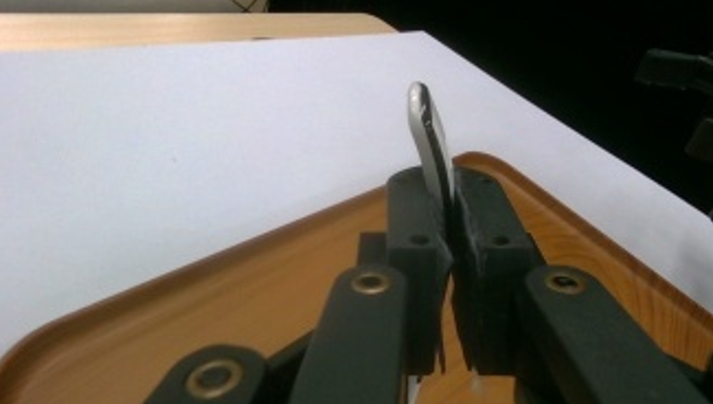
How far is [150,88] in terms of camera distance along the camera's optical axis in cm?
36.5

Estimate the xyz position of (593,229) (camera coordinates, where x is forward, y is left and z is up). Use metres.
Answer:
(0.386, -0.199, -0.023)

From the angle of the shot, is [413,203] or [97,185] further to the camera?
[97,185]

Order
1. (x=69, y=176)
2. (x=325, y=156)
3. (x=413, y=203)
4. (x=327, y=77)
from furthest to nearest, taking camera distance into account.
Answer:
(x=327, y=77) → (x=325, y=156) → (x=69, y=176) → (x=413, y=203)

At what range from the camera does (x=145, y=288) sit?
0.227m

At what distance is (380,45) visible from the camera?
1.927 feet

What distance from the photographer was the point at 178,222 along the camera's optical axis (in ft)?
0.909

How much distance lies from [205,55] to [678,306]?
0.446m

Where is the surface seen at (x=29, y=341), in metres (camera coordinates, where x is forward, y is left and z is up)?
(0.195, 0.125, -0.053)

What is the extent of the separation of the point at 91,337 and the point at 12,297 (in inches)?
1.58

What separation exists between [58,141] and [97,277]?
0.109 m

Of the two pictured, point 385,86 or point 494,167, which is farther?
point 385,86

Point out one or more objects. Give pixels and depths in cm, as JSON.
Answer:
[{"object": "handle", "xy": [428, 135], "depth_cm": 7.7}]

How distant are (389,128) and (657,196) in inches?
12.67

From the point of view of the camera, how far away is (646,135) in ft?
3.358

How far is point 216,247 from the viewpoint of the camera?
10.69 inches

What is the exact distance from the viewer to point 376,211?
12.99 inches

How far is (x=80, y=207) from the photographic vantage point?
265 mm
